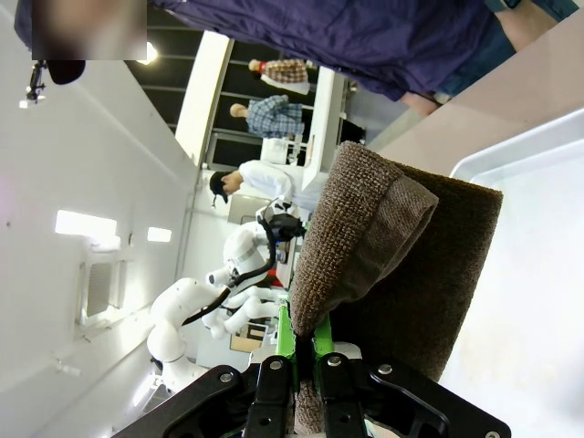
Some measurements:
As the crow flies, the cloth at (383, 265) to the spot at pixel (15, 167) is 7ft.
The estimated distance from the spot at pixel (28, 202) to the spot at pixel (400, 319) is 7ft.
The distance from the camera to the spot at pixel (252, 237) is 3ft.
Of the spot at pixel (28, 202) and the cloth at (383, 265), nearest the camera position is the cloth at (383, 265).
Between the spot at pixel (196, 231) and the spot at pixel (252, 237), the distance is 16ft.
